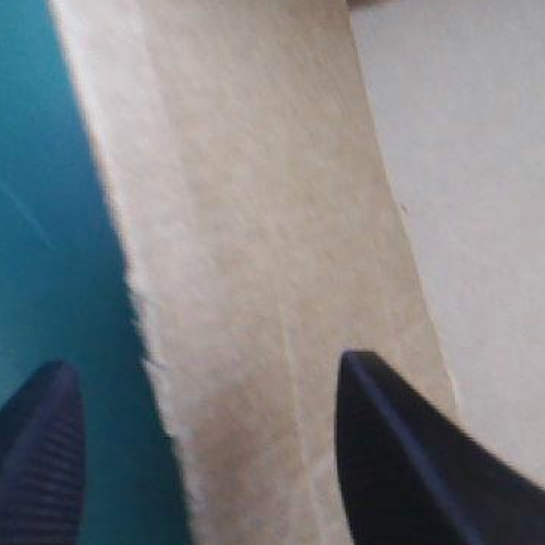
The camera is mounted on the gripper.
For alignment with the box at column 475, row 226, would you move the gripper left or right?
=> right
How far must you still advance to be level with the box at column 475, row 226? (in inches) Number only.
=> 4.7
